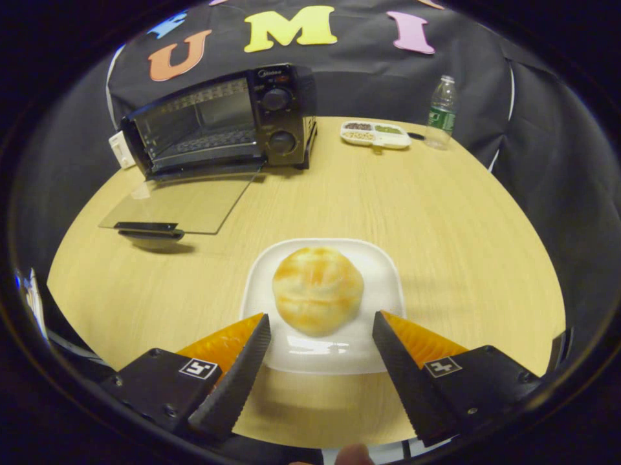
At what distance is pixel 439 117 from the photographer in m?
0.311

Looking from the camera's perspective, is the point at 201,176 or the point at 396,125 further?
the point at 396,125

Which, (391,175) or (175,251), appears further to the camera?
(391,175)

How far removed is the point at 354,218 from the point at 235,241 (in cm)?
14.2

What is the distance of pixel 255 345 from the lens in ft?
0.350

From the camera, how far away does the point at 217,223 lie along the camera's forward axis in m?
0.251

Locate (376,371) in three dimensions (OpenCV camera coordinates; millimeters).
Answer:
(50, 123, 120)

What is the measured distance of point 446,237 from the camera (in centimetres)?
20.7

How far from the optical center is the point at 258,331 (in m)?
0.118

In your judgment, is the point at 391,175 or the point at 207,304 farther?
the point at 391,175

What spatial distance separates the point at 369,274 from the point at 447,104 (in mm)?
438

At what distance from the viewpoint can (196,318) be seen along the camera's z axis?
0.541ft

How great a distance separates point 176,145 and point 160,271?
0.330 meters

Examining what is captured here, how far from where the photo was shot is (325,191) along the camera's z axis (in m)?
0.278

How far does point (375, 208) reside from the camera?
0.248 meters

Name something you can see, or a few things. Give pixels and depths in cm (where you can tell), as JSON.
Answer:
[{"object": "divided snack tray", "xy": [375, 134], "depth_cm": 38.6}, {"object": "clear plastic bottle", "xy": [441, 103]}, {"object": "square coded tags", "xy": [195, 369], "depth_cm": 5.9}, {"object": "small logo", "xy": [266, 73]}]

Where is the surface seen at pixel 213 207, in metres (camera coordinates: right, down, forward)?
(-0.140, -0.041, 0.274)

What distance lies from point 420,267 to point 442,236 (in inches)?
2.45
